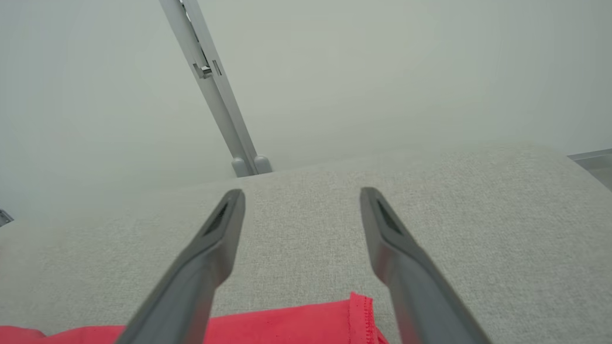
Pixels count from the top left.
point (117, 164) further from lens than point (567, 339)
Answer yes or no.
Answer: Yes.
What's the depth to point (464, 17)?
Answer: ~0.578 m.
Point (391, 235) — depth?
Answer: ~0.084 m.
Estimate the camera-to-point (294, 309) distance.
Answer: ~0.245 m.
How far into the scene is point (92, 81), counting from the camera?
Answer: ~0.700 m.
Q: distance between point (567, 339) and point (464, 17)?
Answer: ~0.578 m.
